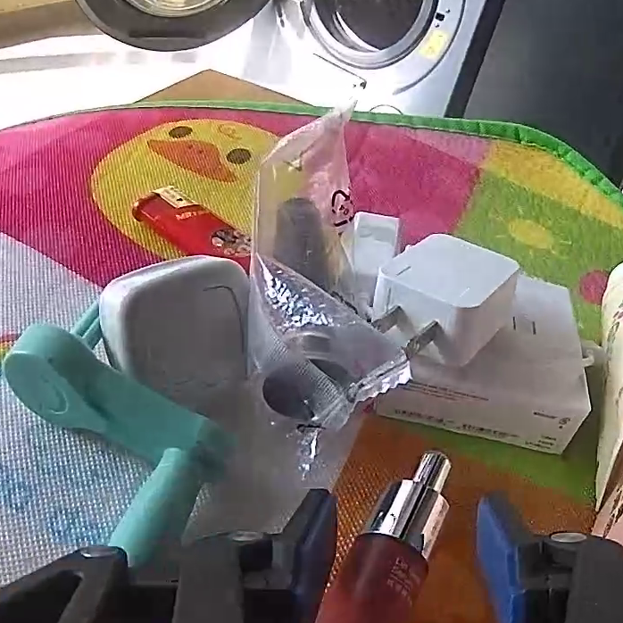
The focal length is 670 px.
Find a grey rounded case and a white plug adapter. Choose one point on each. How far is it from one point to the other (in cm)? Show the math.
Grey rounded case: pixel (182, 328), depth ≈ 18.0 cm
White plug adapter: pixel (450, 301), depth ≈ 18.8 cm
Offset in the image plane ≈ 7.5 cm
Depth offset = 18.8 - 18.0 = 0.8 cm
Total distance = sqrt(offset in the image plane^2 + depth offset^2) = sqrt(7.5^2 + 0.8^2) = 7.5 cm
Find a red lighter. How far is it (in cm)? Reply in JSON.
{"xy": [191, 220], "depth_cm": 24.6}
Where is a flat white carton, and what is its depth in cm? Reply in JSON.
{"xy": [503, 381], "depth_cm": 21.3}
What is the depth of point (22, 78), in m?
1.40
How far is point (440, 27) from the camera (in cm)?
119.5
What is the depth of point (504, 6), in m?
1.11
